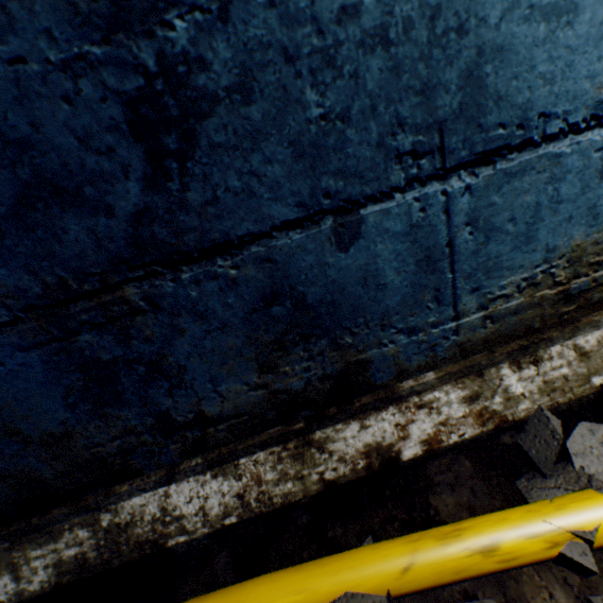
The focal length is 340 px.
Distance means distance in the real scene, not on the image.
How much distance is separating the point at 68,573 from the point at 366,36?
121 cm

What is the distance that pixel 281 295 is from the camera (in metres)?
0.64

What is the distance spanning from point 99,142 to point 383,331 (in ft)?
1.95

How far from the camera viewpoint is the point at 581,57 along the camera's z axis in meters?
0.51

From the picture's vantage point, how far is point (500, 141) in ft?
1.83

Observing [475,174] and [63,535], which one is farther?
[63,535]

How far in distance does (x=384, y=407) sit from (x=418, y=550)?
27cm

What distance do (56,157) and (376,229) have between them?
0.50m

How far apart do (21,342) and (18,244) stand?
18 centimetres

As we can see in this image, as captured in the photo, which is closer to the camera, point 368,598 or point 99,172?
point 99,172

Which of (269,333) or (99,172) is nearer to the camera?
(99,172)

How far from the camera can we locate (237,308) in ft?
2.09

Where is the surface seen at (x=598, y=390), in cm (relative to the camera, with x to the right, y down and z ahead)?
(69, 20, 78)

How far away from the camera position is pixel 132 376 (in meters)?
0.67

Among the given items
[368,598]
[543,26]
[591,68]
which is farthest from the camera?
[368,598]

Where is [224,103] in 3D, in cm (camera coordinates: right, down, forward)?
(-11, -28, 47)

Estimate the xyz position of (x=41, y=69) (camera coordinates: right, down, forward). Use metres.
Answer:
(-0.33, -0.29, 0.42)

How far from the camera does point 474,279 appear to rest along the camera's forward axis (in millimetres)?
689

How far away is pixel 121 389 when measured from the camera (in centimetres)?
68

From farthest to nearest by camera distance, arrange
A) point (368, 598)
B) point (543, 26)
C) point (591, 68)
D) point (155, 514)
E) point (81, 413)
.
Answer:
point (155, 514) → point (81, 413) → point (368, 598) → point (591, 68) → point (543, 26)

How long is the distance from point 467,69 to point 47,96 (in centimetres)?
59

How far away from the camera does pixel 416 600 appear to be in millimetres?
620

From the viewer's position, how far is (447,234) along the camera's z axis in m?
0.63
